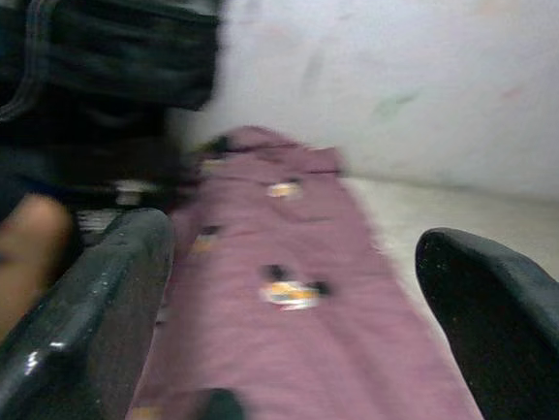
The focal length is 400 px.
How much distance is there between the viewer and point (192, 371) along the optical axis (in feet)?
1.812

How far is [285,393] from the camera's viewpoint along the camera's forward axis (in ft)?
1.686

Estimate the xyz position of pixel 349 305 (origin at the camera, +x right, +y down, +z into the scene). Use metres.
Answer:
(0.125, 0.171, 0.708)

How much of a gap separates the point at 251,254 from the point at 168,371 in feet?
0.946

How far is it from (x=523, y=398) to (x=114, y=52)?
3.096 feet

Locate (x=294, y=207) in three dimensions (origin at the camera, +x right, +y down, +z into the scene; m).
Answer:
(0.037, -0.007, 1.019)

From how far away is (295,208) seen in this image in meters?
1.020

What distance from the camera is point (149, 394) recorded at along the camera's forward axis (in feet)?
1.939

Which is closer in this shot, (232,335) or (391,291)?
(232,335)

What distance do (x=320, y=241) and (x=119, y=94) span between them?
55.0 cm

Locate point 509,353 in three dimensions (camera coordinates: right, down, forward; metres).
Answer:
(0.039, 0.025, 0.067)

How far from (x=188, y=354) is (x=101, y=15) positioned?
27.69 inches

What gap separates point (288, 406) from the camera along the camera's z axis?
49.6 centimetres

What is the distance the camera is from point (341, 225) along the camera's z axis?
975 mm

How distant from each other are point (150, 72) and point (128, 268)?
2.930 feet

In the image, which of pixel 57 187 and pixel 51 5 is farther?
pixel 57 187

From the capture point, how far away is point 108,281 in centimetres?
6.5

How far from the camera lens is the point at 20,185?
0.744 metres

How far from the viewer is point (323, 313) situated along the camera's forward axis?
26.91 inches

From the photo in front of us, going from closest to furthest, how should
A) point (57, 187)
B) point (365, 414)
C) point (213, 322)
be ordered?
point (365, 414) → point (213, 322) → point (57, 187)

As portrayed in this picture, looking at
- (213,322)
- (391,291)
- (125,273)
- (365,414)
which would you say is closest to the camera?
(125,273)

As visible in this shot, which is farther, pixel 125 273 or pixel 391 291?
pixel 391 291

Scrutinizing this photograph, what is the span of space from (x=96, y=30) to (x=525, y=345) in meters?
0.956
